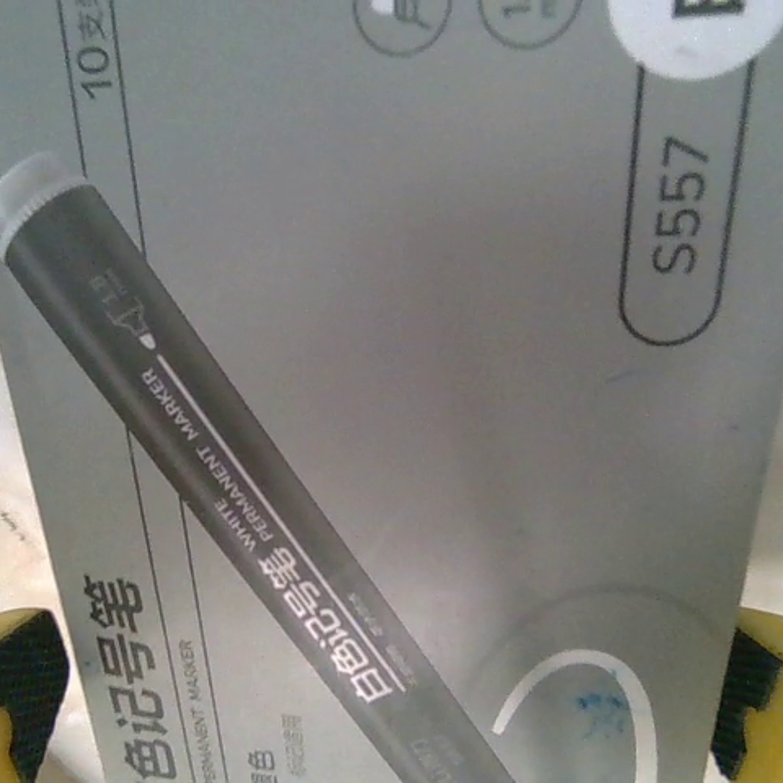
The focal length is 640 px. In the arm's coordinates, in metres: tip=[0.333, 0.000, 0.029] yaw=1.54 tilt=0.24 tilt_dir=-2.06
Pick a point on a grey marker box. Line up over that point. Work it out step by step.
Grey marker box: pixel (392, 327)
Going straight down, the gripper lands at: (379, 640)
Gap right in the image: about 0.004 m
Gap up in the image: about 0.050 m
Image right, in the arm's axes = (cos(yaw), sin(yaw)) = (cos(1.54), sin(1.54)) = (0.031, 1.000)
Image up, in the arm's axes = (-sin(yaw), cos(yaw)) = (-1.000, 0.031)
Move = gap right * image right + gap up * image up = 0.004 * (0.031, 1.000) + 0.050 * (-1.000, 0.031) = (-0.050, 0.006) m
Target = tip + move = (0.333, 0.000) + (-0.050, 0.006) = (0.283, 0.006) m
Distance to move = sqrt((-0.050)^2 + 0.006^2) = 0.050 m
Lined up to begin with (within 0.02 m)? 0.050 >= 0.02, so no
